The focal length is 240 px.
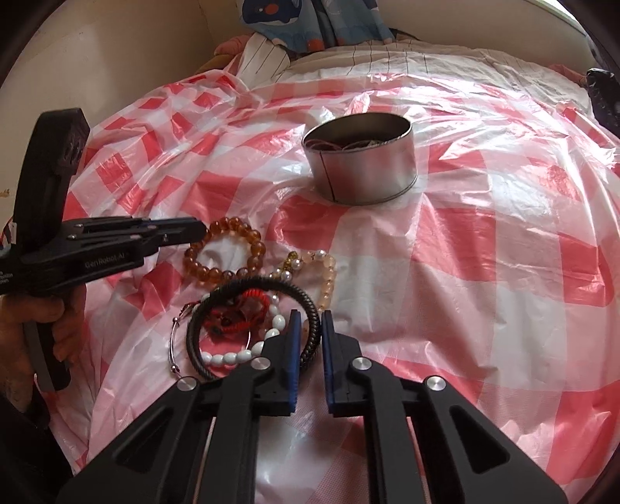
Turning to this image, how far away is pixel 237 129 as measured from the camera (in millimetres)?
321

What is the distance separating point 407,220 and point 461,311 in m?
0.07

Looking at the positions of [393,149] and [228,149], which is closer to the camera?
[393,149]

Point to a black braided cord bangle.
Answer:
[305,302]

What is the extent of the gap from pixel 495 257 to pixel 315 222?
128 mm

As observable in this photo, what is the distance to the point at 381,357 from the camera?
111mm

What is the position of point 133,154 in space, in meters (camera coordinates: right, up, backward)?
(-0.314, 0.188, -0.303)

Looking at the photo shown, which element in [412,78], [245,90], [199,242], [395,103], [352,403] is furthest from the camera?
[245,90]

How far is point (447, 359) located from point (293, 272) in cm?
10.7

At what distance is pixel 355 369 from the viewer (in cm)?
7.5

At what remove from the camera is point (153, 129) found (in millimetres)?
339

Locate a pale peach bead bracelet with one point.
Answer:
(327, 277)

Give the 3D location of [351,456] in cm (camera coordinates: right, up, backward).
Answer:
(1.7, -8.3, -7.5)

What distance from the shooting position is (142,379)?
113 mm

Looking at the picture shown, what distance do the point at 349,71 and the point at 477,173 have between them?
1.845 feet

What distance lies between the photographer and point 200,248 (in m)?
0.19

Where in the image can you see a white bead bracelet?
[248, 355]

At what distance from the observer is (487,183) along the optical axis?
14.3 cm

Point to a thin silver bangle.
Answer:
[173,341]

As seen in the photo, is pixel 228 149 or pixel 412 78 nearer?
pixel 228 149

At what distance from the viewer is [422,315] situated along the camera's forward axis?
0.374 ft
